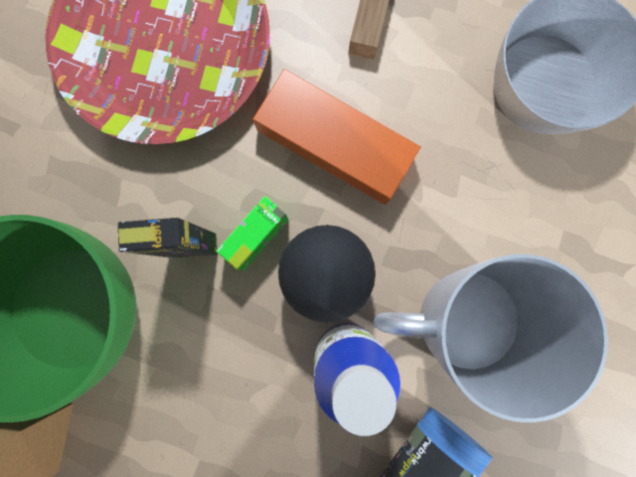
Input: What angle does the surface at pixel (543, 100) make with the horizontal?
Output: ~0°
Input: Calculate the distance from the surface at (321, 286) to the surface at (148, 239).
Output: ~10.4cm
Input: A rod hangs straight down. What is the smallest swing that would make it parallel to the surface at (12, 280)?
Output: ~29°
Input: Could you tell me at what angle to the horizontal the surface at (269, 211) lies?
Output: ~0°
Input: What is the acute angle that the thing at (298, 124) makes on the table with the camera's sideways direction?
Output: ~30°
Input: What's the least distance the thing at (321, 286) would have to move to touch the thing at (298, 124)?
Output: ~3.5cm
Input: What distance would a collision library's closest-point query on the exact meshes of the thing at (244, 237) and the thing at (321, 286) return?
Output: ~1.5cm
